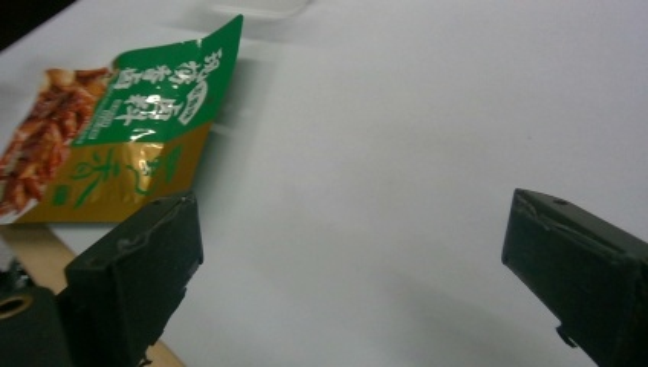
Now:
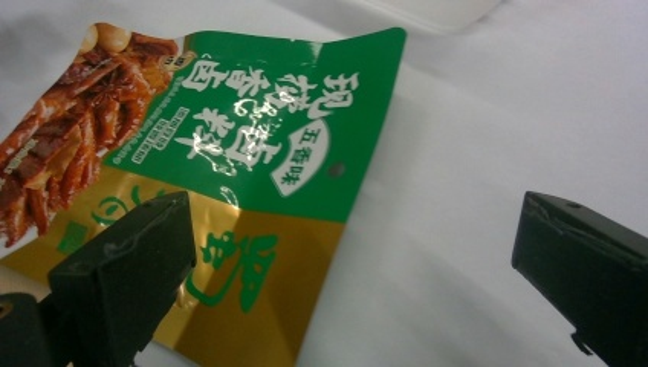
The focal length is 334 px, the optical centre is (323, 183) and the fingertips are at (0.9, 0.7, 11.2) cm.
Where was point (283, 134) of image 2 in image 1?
[183, 96]
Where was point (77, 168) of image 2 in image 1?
[53, 155]
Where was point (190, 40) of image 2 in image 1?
[116, 62]
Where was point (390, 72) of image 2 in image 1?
[237, 41]
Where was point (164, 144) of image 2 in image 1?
[108, 123]
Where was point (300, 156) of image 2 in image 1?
[192, 103]
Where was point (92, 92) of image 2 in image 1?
[53, 112]
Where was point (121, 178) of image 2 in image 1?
[84, 150]
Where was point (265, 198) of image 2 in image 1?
[175, 131]
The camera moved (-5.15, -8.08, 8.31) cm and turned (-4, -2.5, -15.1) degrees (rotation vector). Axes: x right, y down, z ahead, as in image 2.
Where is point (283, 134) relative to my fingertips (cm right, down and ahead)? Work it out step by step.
Match in image 1: (183, 96)
Lens distortion: small
Corrected for the turn = (183, 96) rotated by (4, 2.5, 15.1) degrees = (227, 40)
Disparity in y = 40 - 134 = -94 px
Pixels from centre = 40 - 183 = -143 px
Depth = (focal length * move down - pixels from centre * move ahead) / disparity = (334 * (-8.08) - (-143) * 8.31) / (-94) = (-2698.72 - (-1188.33)) / (-94) = -1510.39 / (-94) = 16.1 cm
Right of the camera = (x - centre x) * depth / focal length = (283 - 323) * 16.1 / 334 = -1.9 cm
Down from the camera = (y - centre y) * depth / focal length = (134 - 183) * 16.1 / 334 = -2.4 cm
Offset = (right, down, depth) - fingertips = (-1.9, -2.4, 16.1) - (0.9, 0.7, 11.2) = (-2.8, -3.1, 4.9) cm
Between the fingers? no
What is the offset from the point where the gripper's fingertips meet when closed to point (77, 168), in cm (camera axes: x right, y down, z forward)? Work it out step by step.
Match in image 1: (53, 155)
Lens distortion: small
Corrected for the turn = (53, 155) rotated by (4, 2.5, 15.1) degrees = (91, 66)
Disparity in y = 66 - 168 = -102 px
Pixels from centre = 66 - 183 = -117 px
Depth = (focal length * move down - pixels from centre * move ahead) / disparity = (334 * (-8.08) - (-117) * 8.31) / (-102) = (-2698.72 - (-972.27)) / (-102) = -1726.45 / (-102) = 16.9 cm
Right of the camera: about -12.6 cm
Down from the camera: about -0.7 cm
Offset = (right, down, depth) - fingertips = (-12.6, -0.7, 16.9) - (0.9, 0.7, 11.2) = (-13.5, -1.4, 5.7) cm
Between the fingers? no
